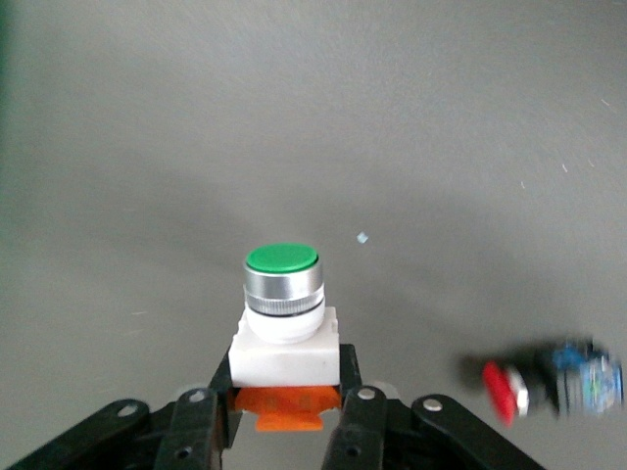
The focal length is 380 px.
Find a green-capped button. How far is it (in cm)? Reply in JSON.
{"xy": [279, 258], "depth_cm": 13.1}
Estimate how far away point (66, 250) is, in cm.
28.0
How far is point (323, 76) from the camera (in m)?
0.224
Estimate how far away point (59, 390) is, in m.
0.328
